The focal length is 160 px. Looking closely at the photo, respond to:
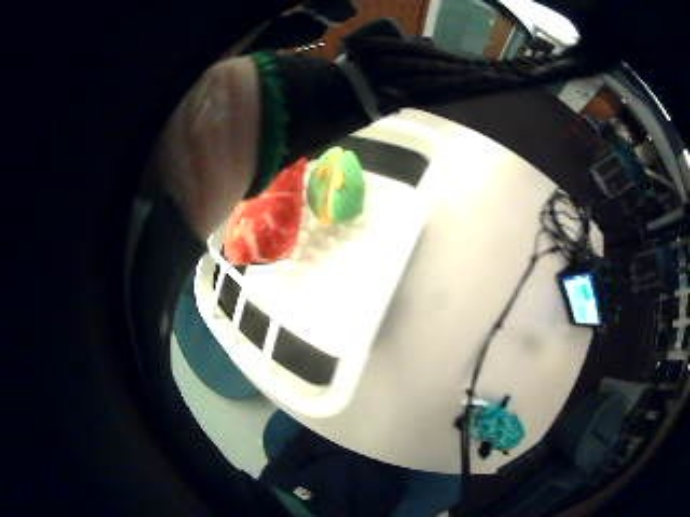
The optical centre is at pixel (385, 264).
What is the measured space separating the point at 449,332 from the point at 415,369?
0.081 meters

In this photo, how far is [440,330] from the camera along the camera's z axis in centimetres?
24.0

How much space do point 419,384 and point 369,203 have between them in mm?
301

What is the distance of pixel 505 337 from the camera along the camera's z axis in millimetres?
226

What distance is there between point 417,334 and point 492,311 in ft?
0.438

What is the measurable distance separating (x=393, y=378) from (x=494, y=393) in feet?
0.634

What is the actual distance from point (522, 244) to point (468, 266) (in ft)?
0.432

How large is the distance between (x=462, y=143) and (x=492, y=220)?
0.654 ft

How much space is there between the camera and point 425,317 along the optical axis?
24.6cm

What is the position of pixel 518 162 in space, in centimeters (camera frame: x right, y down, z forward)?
(32.2, -24.7, 27.6)

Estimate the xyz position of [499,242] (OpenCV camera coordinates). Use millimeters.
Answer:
(203, -39, 254)

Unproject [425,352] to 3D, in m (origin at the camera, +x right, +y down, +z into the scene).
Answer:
(0.063, 0.140, 0.235)

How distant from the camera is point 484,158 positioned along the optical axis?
0.284 metres

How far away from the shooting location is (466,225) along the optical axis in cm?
26.4

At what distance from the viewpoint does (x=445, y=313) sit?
0.800 feet

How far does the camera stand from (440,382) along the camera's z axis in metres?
0.223

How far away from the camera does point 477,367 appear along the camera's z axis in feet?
0.718

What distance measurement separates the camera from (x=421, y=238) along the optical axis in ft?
0.873
